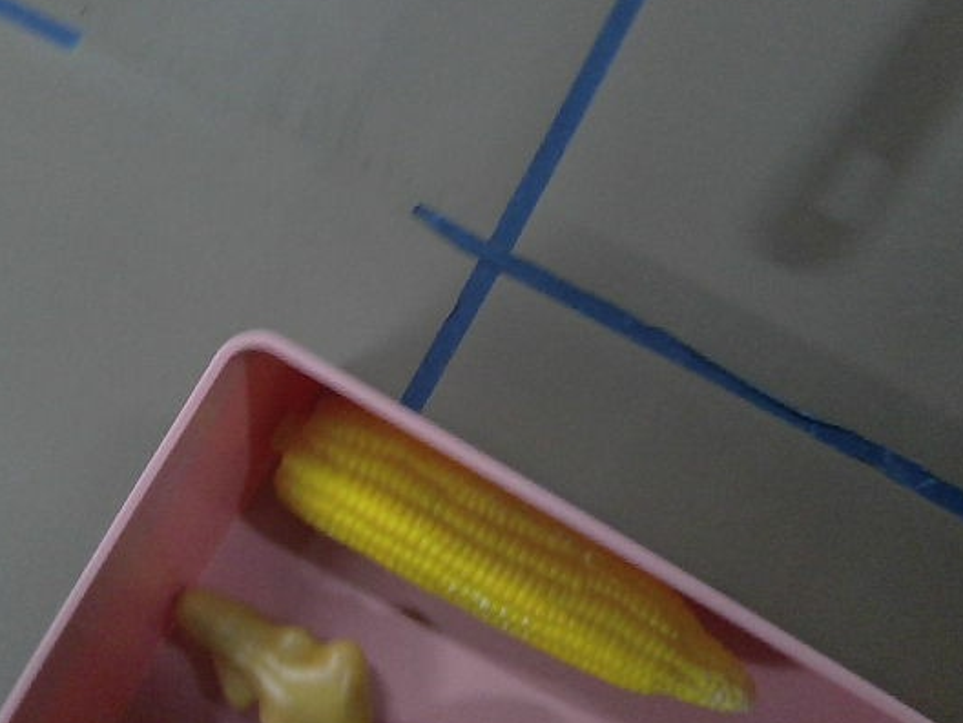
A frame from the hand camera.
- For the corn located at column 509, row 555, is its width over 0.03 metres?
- Yes
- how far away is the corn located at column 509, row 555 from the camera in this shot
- Approximately 11.2 inches
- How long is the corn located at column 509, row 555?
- Approximately 7.3 inches
